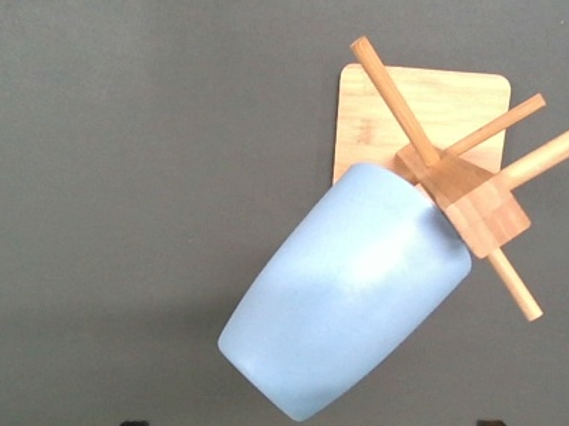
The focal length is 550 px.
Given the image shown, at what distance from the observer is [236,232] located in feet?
1.89

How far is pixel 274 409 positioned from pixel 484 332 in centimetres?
24.4

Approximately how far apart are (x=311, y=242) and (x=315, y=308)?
31 mm

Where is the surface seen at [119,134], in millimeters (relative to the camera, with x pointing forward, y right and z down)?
(576, -164, -77)

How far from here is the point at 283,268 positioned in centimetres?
24.8

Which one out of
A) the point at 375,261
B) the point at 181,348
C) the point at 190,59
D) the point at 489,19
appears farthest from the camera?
the point at 181,348

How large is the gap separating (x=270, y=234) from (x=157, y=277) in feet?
0.43

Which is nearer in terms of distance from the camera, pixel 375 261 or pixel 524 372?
pixel 375 261

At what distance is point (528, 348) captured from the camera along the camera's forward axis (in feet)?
1.81

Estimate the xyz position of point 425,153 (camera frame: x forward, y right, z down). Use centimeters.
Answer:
(31.6, 8.2, -3.4)

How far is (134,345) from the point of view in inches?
24.09

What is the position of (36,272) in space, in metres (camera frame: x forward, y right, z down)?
(0.613, -0.263, 0.065)

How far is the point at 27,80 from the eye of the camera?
0.58 m

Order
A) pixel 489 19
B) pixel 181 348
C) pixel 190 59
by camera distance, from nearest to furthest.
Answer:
pixel 489 19 → pixel 190 59 → pixel 181 348

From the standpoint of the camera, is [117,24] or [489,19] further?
[117,24]

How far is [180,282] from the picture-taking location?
593mm

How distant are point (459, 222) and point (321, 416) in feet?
1.47

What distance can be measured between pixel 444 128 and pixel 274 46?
181 mm

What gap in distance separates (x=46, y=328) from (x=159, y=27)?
34.2cm

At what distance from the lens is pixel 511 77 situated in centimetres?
51.5

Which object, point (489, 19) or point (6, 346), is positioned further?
point (6, 346)

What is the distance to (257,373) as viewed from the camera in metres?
0.23

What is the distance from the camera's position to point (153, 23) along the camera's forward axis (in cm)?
55.3
